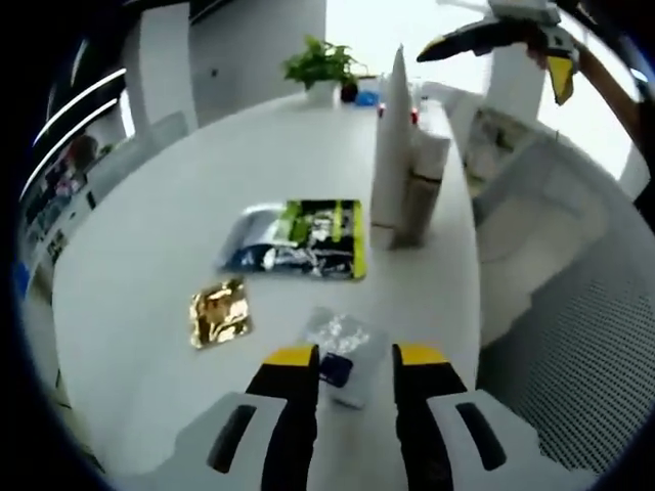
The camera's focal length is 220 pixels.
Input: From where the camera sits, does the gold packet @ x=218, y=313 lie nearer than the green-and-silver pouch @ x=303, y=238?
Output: Yes.
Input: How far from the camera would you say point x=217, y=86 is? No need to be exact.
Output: 182 centimetres.
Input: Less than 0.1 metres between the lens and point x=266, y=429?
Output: Yes.
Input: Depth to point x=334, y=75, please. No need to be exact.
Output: 73 centimetres.
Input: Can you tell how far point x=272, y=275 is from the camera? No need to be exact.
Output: 20 centimetres.
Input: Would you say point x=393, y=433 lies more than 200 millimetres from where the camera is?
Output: No.
